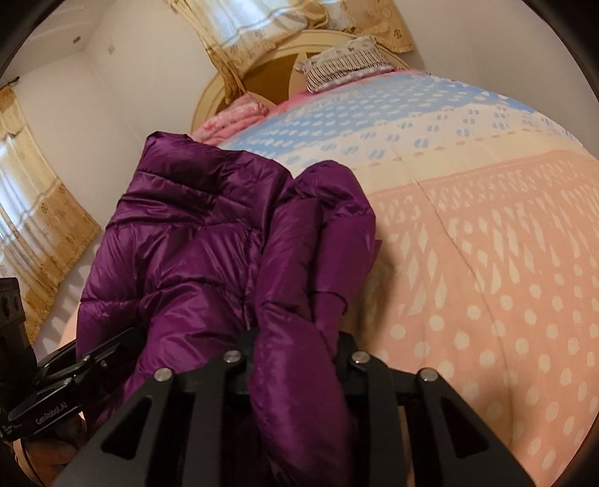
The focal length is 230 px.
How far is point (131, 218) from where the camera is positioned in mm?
128

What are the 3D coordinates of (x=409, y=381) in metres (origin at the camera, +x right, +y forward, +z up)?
(0.041, 0.065, -0.044)

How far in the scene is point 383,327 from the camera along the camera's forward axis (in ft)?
0.418

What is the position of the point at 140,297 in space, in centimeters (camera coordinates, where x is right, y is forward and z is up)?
(-9.5, 12.0, -2.6)

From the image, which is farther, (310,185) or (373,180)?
(373,180)

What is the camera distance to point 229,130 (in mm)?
1190

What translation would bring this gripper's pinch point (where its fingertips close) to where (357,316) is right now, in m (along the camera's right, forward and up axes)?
(0.041, 0.013, -0.002)

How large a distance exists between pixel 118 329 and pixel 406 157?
1.108 ft

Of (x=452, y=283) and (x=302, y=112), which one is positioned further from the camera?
(x=302, y=112)

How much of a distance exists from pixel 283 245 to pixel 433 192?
0.543 ft

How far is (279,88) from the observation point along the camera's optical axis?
4.439ft

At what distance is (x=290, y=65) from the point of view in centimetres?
121.2

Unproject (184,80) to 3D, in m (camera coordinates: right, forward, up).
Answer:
(-0.892, 1.332, 1.450)

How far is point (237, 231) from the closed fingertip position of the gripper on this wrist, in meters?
0.061

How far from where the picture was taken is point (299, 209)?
0.131 metres

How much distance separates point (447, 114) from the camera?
0.935 ft

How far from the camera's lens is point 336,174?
148mm

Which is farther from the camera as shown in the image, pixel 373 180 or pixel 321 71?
pixel 321 71

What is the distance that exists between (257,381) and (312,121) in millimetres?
656

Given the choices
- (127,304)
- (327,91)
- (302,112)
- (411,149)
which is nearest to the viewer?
(127,304)

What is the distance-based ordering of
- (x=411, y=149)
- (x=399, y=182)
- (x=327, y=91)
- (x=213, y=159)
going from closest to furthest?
(x=213, y=159)
(x=399, y=182)
(x=411, y=149)
(x=327, y=91)

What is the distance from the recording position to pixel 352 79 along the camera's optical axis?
999 millimetres

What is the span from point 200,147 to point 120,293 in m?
0.112

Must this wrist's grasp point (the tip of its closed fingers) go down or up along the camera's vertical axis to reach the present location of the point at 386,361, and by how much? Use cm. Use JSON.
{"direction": "down", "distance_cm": 2.3}

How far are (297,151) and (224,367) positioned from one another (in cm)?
43.5

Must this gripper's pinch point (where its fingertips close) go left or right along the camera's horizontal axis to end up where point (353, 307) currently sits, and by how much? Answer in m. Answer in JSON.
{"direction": "right", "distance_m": 0.040}

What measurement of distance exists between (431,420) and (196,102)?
2.130 m
